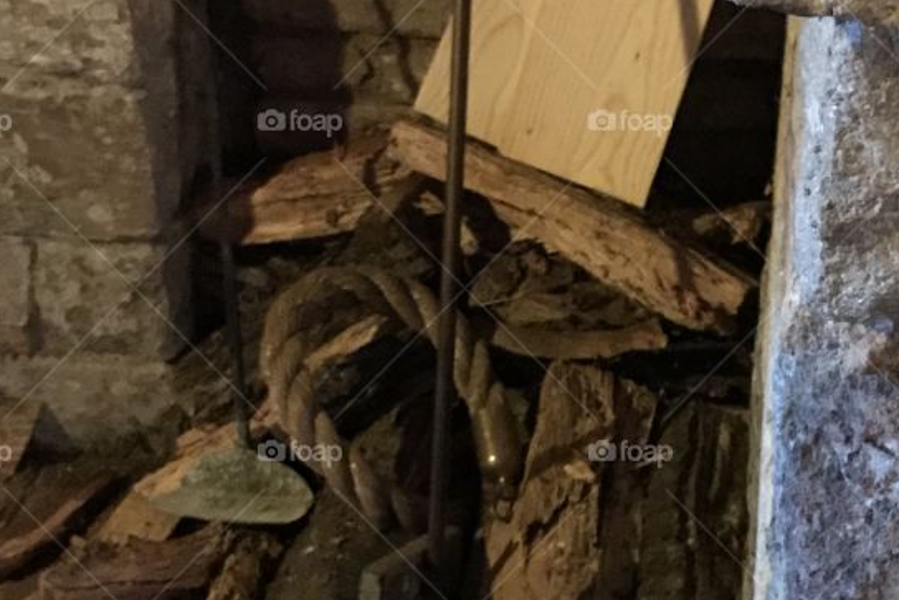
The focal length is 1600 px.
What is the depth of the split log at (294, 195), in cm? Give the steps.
Edges: (206, 237), (397, 165)
True size ~ 37.7 cm
Size in pixels = sqrt((397 - 206)**2 + (237 - 165)**2) = 204 px
Depth = focal length * true size / size in pixels = 1600 * 37.7 / 204 = 295.7 cm
